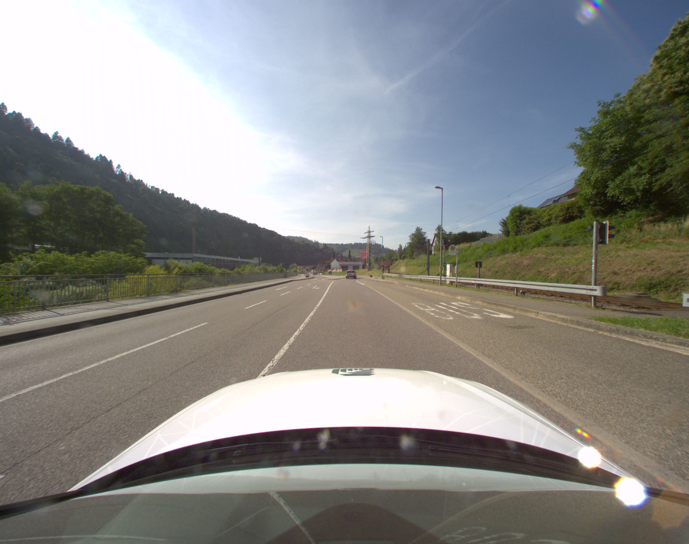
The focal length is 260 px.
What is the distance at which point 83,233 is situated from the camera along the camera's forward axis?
2747 inches

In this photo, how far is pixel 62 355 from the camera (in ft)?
16.3

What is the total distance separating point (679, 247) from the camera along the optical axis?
590 inches

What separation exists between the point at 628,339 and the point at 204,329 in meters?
9.73

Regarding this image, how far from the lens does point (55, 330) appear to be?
688 cm

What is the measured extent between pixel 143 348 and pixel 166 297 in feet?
31.5

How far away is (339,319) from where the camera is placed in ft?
26.7

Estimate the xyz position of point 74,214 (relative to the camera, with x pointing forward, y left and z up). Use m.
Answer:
(73.66, 78.62, 15.82)

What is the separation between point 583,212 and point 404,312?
105ft

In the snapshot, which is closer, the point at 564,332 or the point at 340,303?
the point at 564,332

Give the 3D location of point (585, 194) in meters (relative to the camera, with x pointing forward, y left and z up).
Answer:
(23.32, -21.39, 6.78)

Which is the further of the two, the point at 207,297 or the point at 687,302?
the point at 207,297

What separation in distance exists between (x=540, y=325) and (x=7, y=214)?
9169 centimetres

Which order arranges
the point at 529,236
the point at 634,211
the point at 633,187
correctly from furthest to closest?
the point at 529,236 → the point at 634,211 → the point at 633,187

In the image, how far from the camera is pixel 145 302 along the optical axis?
11.5 metres

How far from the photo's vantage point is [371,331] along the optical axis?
21.1 ft

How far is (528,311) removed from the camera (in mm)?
8169

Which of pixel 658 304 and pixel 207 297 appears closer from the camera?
pixel 658 304

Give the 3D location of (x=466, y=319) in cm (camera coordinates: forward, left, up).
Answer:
(756, -344, -143)

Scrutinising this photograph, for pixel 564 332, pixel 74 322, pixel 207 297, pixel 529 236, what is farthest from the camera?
pixel 529 236

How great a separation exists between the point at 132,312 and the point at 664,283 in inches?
977

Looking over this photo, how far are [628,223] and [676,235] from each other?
6.17 m

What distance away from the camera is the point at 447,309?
9.56 m
